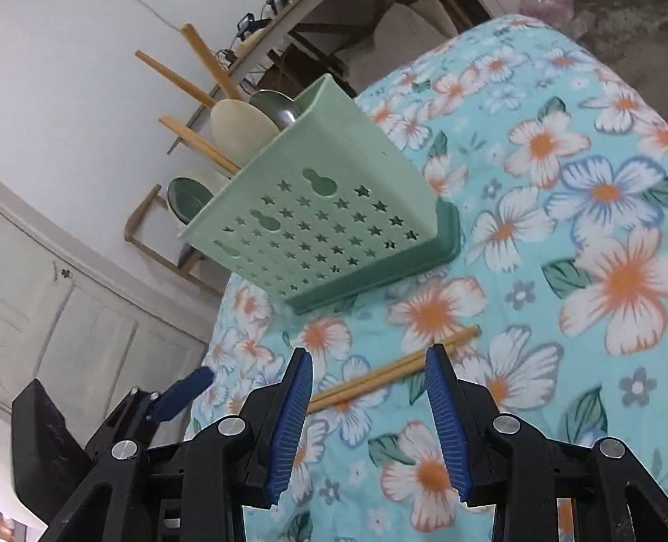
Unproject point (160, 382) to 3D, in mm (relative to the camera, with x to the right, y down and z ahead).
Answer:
(-876, 550, 1600)

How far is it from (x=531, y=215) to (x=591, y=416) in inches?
4.83

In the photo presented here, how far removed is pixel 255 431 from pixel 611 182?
20.8cm

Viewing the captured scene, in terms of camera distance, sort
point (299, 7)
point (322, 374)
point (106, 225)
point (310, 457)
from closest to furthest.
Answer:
point (310, 457) → point (322, 374) → point (299, 7) → point (106, 225)

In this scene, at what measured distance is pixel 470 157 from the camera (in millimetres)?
260

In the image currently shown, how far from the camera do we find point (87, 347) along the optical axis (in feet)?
4.539

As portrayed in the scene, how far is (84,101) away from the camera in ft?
4.644

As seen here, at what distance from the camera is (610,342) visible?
0.125 metres

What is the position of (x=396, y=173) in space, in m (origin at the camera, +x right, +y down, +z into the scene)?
(0.038, -0.061, 0.217)

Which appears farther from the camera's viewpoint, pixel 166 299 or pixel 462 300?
pixel 166 299

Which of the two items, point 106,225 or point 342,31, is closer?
point 106,225

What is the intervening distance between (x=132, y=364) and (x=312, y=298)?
5.272ft

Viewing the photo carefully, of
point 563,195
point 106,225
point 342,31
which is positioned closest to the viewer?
point 563,195

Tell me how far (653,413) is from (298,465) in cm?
22.4

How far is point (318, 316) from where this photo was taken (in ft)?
1.023

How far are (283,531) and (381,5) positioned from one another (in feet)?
6.275

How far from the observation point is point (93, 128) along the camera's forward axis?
1.436 metres

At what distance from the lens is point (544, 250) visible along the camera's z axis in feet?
0.576

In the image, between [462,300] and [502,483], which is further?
[462,300]

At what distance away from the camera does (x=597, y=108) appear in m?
0.182

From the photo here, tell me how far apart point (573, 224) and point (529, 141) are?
83mm

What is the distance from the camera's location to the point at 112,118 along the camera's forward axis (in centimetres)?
152.1

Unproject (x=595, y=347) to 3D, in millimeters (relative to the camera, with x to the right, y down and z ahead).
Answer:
(118, 35, 130)
